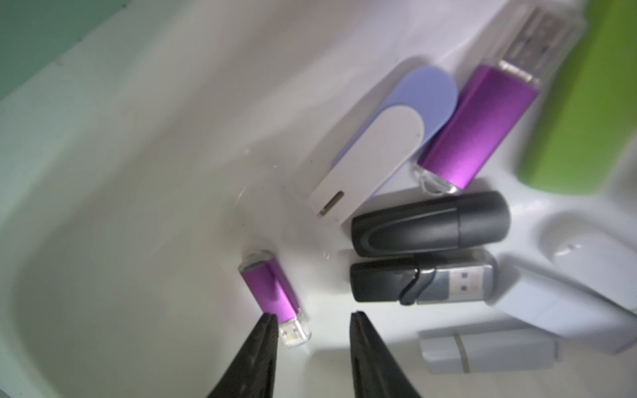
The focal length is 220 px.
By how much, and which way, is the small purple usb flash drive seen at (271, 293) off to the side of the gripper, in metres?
Just about 0.023 metres left.
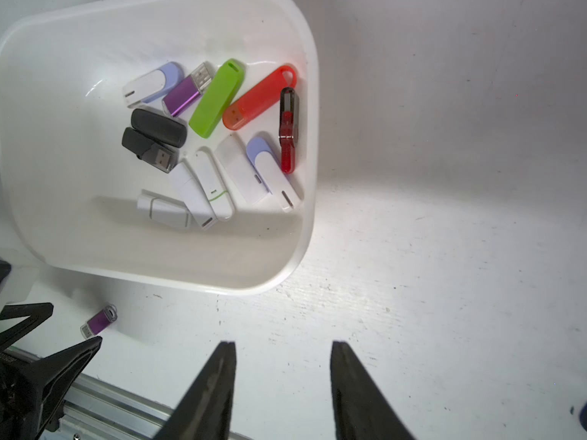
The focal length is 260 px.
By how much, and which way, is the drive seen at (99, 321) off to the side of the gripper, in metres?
Just about 0.191 metres left.
